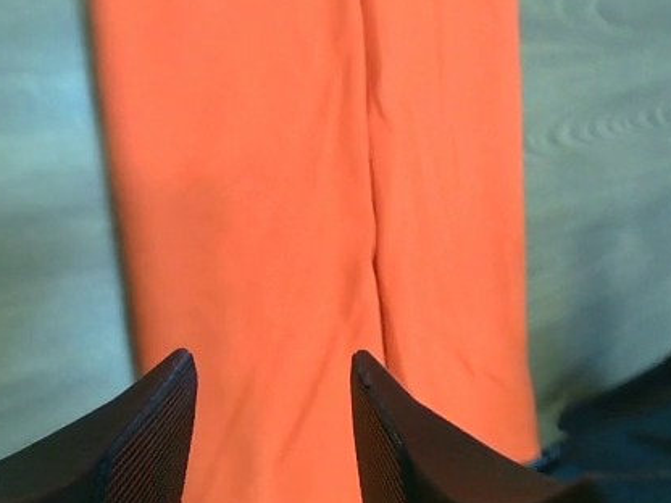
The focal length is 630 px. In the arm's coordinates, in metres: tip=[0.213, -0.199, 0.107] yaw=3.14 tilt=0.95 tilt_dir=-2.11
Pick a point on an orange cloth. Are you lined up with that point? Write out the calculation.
Orange cloth: pixel (308, 62)
Going straight down, the gripper lands at: (124, 316)
Gap right in the image ≈ 0.079 m
Gap up in the image ≈ 0.099 m
Image right, in the arm's axes = (cos(yaw), sin(yaw)) = (cos(3.14), sin(3.14)) = (-1.000, 0.002)
Image up, in the arm's axes = (-sin(yaw), cos(yaw)) = (-0.002, -1.000)
Move = gap right × image right + gap up × image up = 0.079 × (-1.000, 0.002) + 0.099 × (-0.002, -1.000) = (-0.079, -0.099) m
Target = tip + move = (0.213, -0.199) + (-0.079, -0.099) = (0.134, -0.298) m
Distance to move = √((-0.079)² + (-0.099)²) = 0.127 m
Lined up (within 0.02 m)? 0.127 ≥ 0.02, so no
